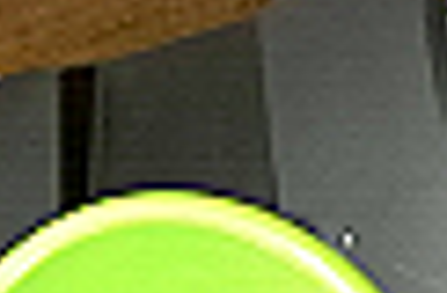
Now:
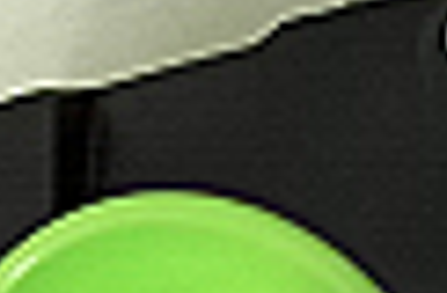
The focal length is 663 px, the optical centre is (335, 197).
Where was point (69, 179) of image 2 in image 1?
[75, 157]
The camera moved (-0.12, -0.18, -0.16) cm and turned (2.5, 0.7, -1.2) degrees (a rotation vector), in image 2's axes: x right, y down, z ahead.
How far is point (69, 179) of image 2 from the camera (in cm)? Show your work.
In image 1: (75, 157)
Lens distortion: small
Without the rotation = (75, 157) rotated by (-2.5, -0.7, 1.2) degrees = (67, 180)
Disparity in x = 67 − 69 = -2 px, too small to triangulate
Depth ≈ 56.5 cm
